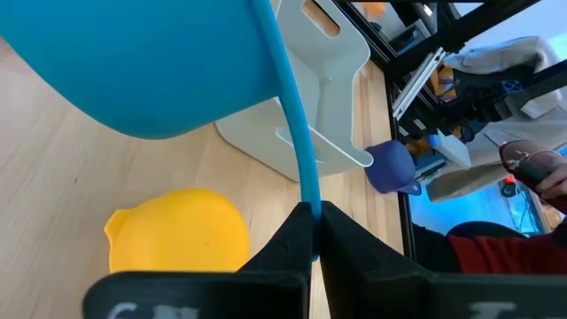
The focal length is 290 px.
Can you tell how far the spot at (x=454, y=184) is from the camera? Use centimeters. 92.8
Estimate the camera's range to the spot at (x=360, y=175). Use centimeters. 40.4
Is the spot at (x=71, y=213) farther from the camera than the spot at (x=177, y=139)? (Y/N) N
Of the two, the spot at (x=349, y=158) and the spot at (x=69, y=126), which is closest to the camera? spot at (x=69, y=126)
